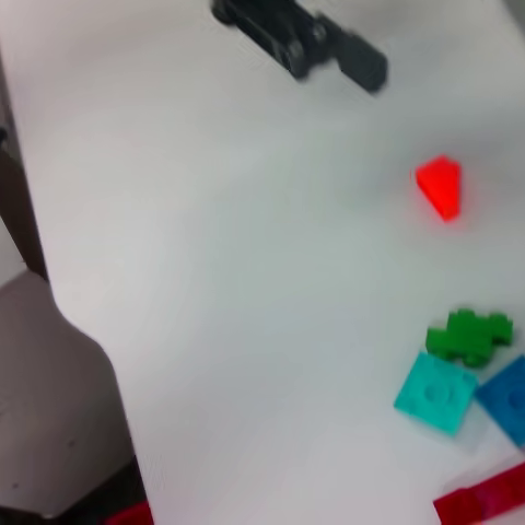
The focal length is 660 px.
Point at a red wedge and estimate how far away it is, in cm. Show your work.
Position in the image: (440, 186)
Endpoints: (438, 156), (438, 214)
Apparent span = 214 - 156 = 58 px
Physical span ≈ 3.2 cm
Distance from the camera = focal length * physical span / apparent span = 660 * 3.2 / 58 = 36.4 cm
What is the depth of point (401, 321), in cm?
35.1
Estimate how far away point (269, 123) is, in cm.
43.2
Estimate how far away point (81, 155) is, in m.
0.453
